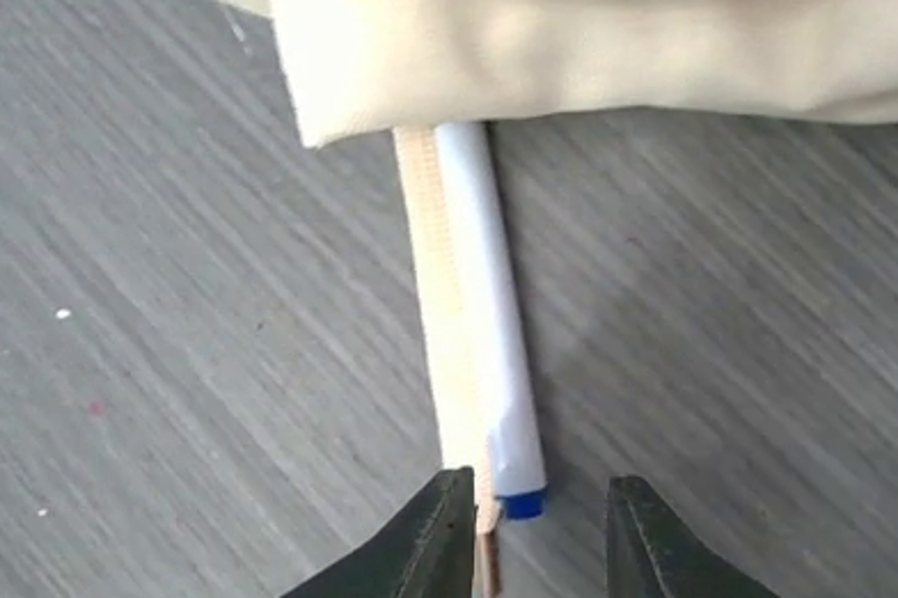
(1) Taking the top-left corner as the origin, which would have the minimum y pixel coordinate, the small blue cap @ (x=521, y=507) or the white pen @ (x=479, y=239)?
Solution: the white pen
(2) If the image is revealed gradually from the bottom up, which of the small blue cap @ (x=521, y=507) or the white pen @ (x=479, y=239) appears last?
Solution: the white pen
